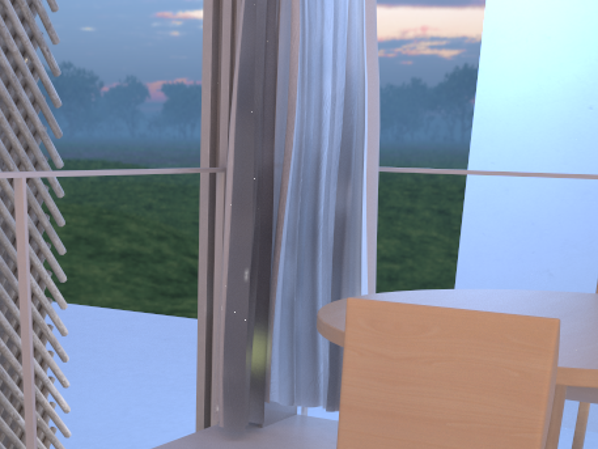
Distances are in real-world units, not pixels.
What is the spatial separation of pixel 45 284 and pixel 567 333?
3.61 metres

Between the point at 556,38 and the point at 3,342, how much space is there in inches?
202

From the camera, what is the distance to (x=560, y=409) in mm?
1385

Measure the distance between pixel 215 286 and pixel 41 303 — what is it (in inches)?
99.0

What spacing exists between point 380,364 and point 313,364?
114cm

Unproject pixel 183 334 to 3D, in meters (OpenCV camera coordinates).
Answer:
(-1.21, 1.11, 11.67)

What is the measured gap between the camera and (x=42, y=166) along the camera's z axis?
454 centimetres

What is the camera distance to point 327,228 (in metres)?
2.11

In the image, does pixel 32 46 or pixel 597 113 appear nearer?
pixel 32 46

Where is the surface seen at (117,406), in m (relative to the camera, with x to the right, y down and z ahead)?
(-1.39, 1.33, 8.30)

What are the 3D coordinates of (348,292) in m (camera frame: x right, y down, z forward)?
(0.09, 0.12, 2.08)

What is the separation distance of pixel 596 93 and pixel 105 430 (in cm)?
400

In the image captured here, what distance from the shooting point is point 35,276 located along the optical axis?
4572mm

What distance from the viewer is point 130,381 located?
922 cm

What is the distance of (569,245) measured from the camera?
8.19 meters

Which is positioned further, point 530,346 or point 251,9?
point 251,9

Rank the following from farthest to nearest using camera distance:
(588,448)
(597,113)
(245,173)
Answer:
(597,113)
(588,448)
(245,173)

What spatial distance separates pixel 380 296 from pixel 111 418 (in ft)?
21.8

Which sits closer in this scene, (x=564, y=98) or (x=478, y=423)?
(x=478, y=423)

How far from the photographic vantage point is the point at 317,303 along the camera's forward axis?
7.02 ft

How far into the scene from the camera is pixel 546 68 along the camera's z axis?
8.26m

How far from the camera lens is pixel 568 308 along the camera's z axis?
1.51 meters

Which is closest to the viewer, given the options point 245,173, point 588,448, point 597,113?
point 245,173
